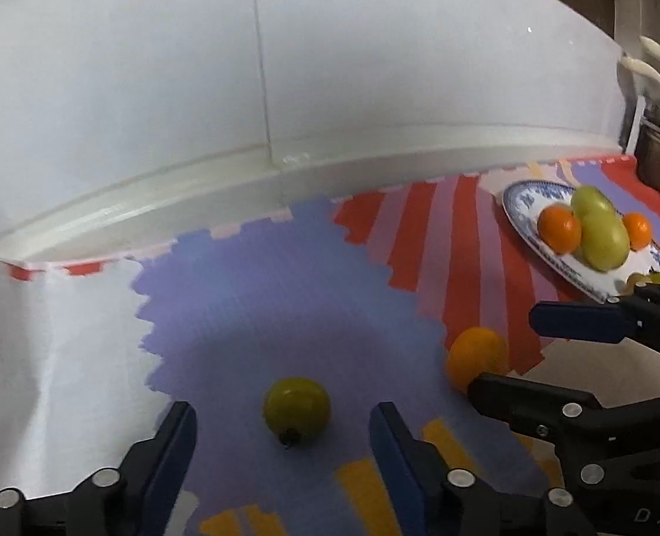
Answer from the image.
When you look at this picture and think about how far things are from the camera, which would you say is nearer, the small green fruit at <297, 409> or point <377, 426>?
Point <377, 426> is nearer the lens.
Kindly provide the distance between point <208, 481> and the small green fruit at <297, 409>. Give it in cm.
They're about 5.0 centimetres apart.
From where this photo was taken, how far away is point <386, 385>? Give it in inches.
Somewhere near 6.5 inches.
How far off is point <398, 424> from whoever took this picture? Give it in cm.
Maybe 9.5 centimetres.
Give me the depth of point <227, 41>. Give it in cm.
That's 19.7 centimetres.
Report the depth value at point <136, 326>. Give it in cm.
Close to 19.0 centimetres.
